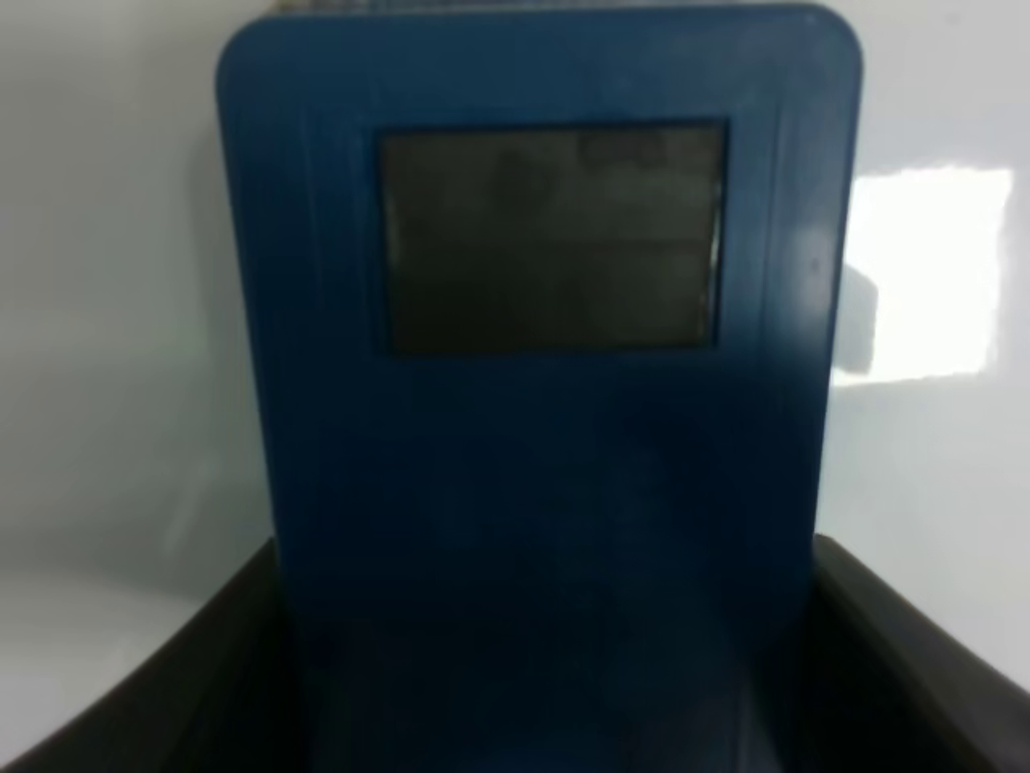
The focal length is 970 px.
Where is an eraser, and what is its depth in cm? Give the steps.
Location: (539, 401)
Edges: (256, 388), (828, 388)
Size in the image = 828 - 256 = 572 px
Actual size: about 5.1 cm
Depth = focal length * actual size / size in the image = 970 * 5.1 / 572 = 8.6 cm
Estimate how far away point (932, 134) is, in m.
0.119
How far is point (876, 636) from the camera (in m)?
0.087
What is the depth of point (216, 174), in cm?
11.8
